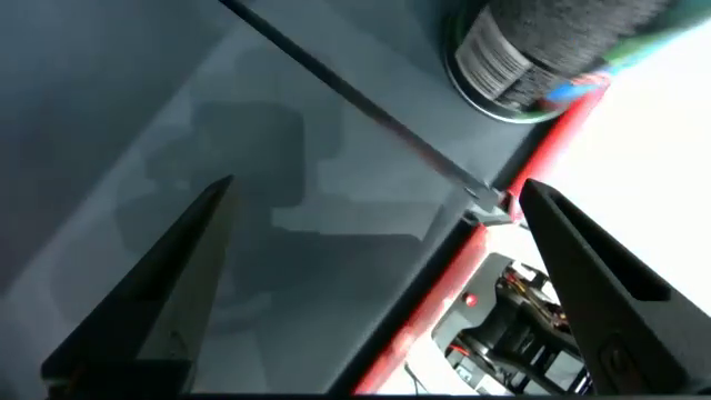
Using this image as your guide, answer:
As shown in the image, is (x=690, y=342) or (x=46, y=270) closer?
(x=690, y=342)

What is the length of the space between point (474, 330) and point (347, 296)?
0.831 metres

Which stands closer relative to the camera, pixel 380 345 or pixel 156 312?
pixel 156 312

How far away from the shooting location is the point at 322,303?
0.160 metres

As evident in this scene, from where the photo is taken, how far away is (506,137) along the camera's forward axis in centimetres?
16.3

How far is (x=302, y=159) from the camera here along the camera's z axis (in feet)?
0.543

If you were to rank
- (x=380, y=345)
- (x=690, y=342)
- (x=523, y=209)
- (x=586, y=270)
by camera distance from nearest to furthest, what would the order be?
1. (x=690, y=342)
2. (x=586, y=270)
3. (x=523, y=209)
4. (x=380, y=345)

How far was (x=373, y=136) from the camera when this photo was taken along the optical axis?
0.166m

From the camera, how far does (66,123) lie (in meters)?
0.168

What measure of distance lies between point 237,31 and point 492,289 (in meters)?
0.859

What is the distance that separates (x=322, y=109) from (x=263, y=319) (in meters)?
0.097

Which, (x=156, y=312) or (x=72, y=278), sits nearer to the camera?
(x=156, y=312)

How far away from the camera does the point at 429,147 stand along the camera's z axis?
6.48 inches

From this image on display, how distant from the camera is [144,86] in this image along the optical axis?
170mm

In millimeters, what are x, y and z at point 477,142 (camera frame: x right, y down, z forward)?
(54, -28, 164)

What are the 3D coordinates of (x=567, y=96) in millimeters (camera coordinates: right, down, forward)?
(81, -42, 140)

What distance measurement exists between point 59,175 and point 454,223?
17.9 cm

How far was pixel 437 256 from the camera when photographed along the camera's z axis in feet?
0.529

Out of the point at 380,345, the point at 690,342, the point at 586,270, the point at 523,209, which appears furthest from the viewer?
the point at 380,345

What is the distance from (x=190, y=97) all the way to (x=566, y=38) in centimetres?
15.0

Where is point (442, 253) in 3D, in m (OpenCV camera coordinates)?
(0.039, 0.021, 0.162)

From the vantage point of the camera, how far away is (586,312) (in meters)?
0.093

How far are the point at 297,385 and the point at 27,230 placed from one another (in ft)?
0.452
